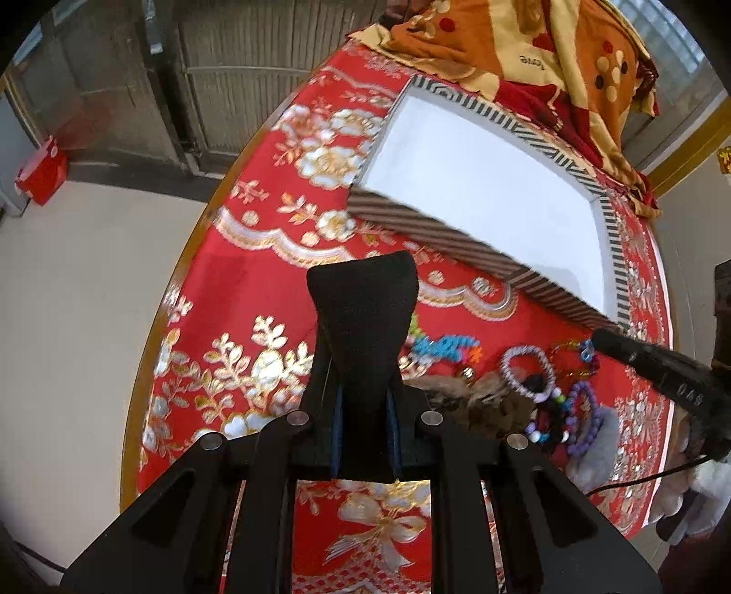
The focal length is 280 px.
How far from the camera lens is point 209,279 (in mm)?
176

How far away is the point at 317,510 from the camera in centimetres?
15.0

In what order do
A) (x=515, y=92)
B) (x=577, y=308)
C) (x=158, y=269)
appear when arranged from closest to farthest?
(x=577, y=308) → (x=515, y=92) → (x=158, y=269)

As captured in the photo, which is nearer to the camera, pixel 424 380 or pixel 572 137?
pixel 424 380

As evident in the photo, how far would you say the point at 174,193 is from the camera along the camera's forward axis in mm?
1047

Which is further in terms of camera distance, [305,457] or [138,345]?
[138,345]

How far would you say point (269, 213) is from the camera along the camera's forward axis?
0.205 m

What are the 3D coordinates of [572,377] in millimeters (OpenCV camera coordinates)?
(207, 77, 212)

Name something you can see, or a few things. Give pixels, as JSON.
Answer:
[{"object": "orange blanket", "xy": [525, 50]}]

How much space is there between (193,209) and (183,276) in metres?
1.142

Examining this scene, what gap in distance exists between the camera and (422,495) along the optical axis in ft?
0.537

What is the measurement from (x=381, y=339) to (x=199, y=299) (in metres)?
0.138

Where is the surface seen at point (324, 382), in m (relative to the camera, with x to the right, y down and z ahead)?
(-0.013, 0.028, 0.092)

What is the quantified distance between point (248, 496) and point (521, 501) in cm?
6.2

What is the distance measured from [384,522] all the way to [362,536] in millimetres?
19

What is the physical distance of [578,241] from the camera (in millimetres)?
270

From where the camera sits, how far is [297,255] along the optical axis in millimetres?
201

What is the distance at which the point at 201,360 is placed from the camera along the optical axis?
163mm
